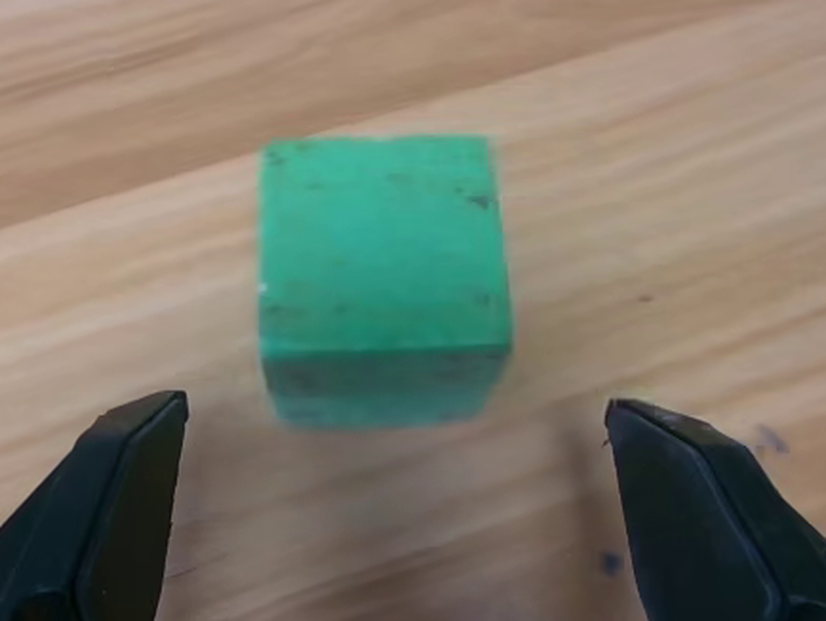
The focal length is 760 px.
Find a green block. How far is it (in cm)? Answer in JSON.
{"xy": [381, 294], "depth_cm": 11.5}
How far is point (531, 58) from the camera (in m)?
0.188
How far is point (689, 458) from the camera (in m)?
0.097
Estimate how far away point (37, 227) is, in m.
0.175
